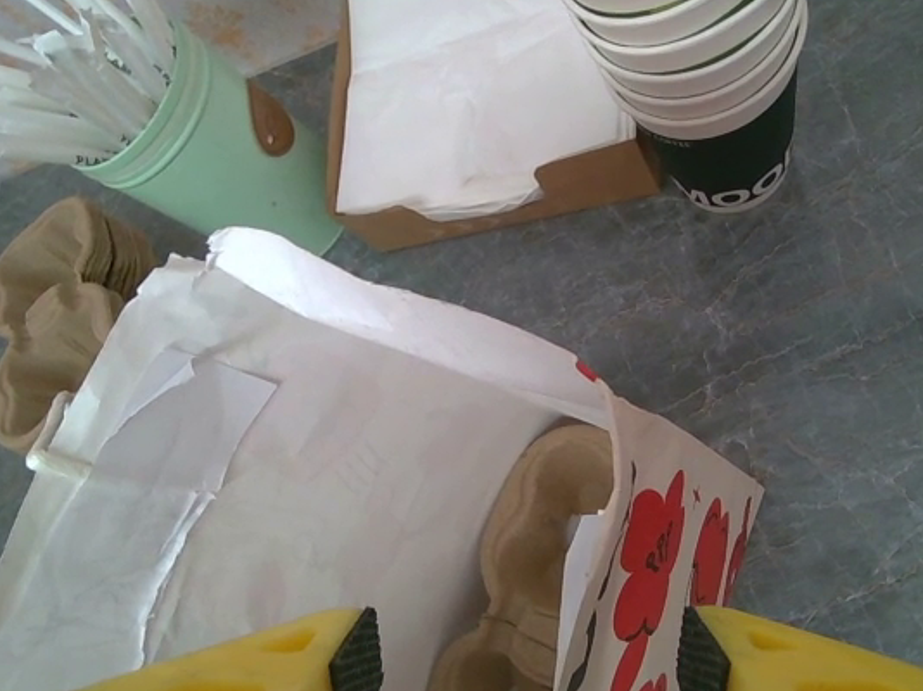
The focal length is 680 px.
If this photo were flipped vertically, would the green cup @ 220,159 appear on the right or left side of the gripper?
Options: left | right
left
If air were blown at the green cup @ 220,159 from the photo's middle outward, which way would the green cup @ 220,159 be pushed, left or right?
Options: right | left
left
